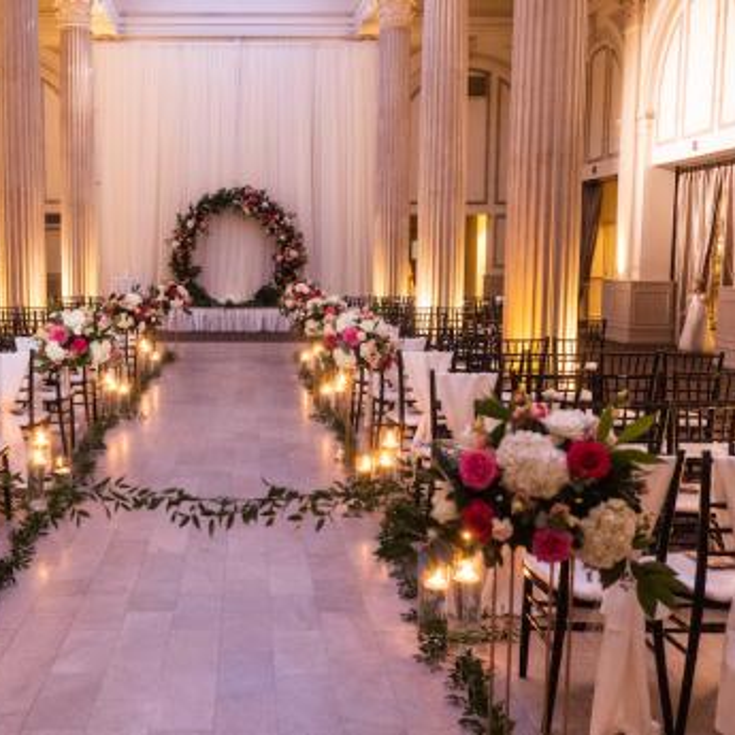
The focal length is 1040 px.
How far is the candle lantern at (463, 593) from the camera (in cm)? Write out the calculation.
Edges: (468, 556), (462, 624)
Actual size ≈ 29.2 cm
Size in the image = √((468 − 462)² + (624 − 556)²) = 68 px
Depth = focal length × actual size / size in the image = 1040 × 29.2 / 68 = 446.6 cm
